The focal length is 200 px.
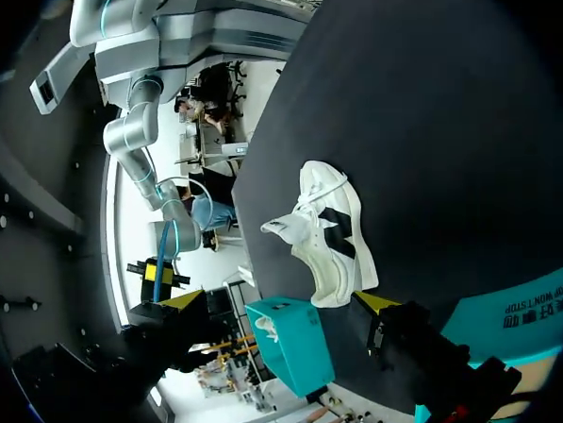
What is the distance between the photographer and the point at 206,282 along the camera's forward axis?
2.93 m

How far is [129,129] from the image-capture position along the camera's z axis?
42.2cm

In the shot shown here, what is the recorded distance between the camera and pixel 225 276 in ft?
10.13

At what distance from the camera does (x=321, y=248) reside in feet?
1.03

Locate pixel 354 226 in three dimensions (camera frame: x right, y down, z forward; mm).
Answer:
(130, 25, 339)

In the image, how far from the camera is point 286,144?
0.56m

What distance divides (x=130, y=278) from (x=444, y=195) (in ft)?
12.12

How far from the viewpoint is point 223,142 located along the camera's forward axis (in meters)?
3.55

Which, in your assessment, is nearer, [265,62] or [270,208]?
[270,208]

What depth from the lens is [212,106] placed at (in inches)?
126.85

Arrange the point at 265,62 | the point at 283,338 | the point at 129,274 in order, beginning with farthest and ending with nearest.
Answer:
the point at 129,274 → the point at 265,62 → the point at 283,338

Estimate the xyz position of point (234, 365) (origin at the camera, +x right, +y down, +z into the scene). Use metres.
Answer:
(-0.765, 2.504, 2.466)

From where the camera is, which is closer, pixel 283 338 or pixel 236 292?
pixel 283 338

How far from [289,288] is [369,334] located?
2.123 feet

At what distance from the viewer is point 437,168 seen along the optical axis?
205 millimetres

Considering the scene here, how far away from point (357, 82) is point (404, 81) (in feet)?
0.32

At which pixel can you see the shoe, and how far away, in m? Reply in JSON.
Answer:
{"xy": [330, 230], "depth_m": 0.328}

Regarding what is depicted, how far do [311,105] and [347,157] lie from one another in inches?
6.68
